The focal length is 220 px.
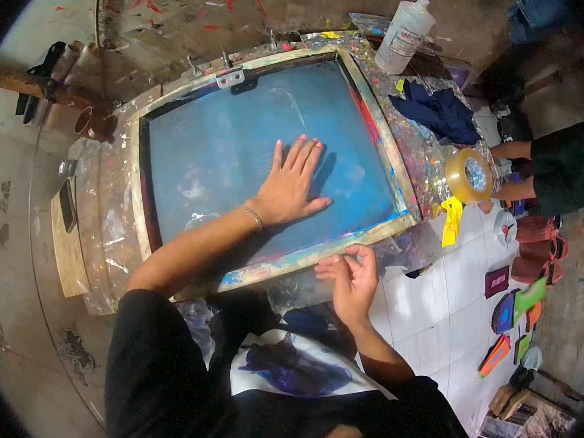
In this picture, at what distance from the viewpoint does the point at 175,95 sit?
0.411 m

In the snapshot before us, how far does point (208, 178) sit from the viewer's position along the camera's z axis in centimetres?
42.4

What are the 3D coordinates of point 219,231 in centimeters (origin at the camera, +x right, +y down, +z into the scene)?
(-11.0, 1.9, 32.8)

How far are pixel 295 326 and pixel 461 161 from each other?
49.7cm

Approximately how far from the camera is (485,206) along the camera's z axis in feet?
3.488

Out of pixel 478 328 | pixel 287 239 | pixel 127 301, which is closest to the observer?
pixel 127 301

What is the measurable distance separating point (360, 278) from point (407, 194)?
19.1 centimetres

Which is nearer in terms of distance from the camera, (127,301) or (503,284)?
(127,301)

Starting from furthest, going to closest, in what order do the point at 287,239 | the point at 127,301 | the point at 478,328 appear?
the point at 478,328 → the point at 287,239 → the point at 127,301

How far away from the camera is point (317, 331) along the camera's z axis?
1.373ft

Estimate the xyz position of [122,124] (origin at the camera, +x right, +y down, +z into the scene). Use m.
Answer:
(-0.476, -0.260, 0.448)

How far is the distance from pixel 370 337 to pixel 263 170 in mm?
356

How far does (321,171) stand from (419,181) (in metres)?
0.215

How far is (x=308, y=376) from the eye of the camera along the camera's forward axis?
239 millimetres

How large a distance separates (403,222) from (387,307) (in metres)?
0.880

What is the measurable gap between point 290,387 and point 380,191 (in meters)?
0.374

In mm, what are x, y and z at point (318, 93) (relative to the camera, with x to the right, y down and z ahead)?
(58, -278, 436)

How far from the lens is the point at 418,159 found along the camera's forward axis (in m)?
0.426

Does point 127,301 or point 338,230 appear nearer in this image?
point 127,301

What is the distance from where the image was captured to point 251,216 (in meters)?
0.354

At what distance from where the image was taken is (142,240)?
0.379 meters

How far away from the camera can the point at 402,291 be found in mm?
1063

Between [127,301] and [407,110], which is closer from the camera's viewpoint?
[127,301]
